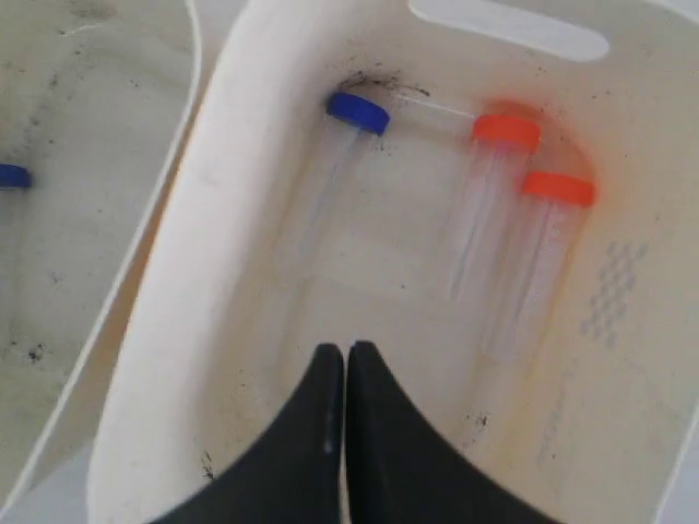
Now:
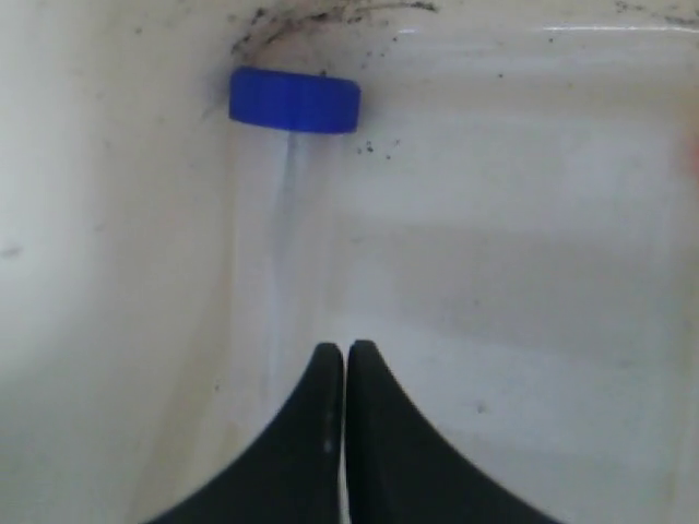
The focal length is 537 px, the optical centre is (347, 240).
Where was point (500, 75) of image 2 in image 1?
[447, 131]
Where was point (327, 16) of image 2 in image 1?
[379, 83]
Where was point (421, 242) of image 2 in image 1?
[394, 198]
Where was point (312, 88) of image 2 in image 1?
[372, 110]
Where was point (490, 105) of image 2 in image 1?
[441, 142]
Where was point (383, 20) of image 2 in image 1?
[404, 92]
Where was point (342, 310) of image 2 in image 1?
[346, 225]
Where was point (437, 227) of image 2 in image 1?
[404, 193]
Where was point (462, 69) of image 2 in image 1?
[432, 123]
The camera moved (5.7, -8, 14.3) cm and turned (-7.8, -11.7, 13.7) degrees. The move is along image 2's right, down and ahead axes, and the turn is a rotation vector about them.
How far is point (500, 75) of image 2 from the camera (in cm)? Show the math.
Same point in image 1: (447, 131)
Lens distortion: small
Corrected for the turn = (447, 131) rotated by (7.8, 11.7, -13.7) degrees = (531, 7)
Parallax in y = 7 − 75 = -68 px
Pixels from centre = 7 − 240 = -233 px
Depth = (focal length × move down − pixels from centre × move ahead) / parallax = (537 × (-8) − (-233) × 14.3) / (-68) = (-4296 − (-3331.9)) / (-68) = -964.1 / (-68) = 14.2 cm
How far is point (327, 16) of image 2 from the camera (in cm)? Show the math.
Same point in image 1: (379, 83)
Lens distortion: small
Corrected for the turn = (379, 83) rotated by (7.8, 11.7, -13.7) degrees = (445, -22)
Parallax in x = 445 − 327 = 118 px
Pixels from centre = 445 − 347 = 98 px
Depth = (focal length × move right − pixels from centre × move ahead) / parallax = (537 × 5.7 − 98 × 14.3) / 118 = (3060.9 − 1401.4) / 118 = 1659.5 / 118 = 14.1 cm
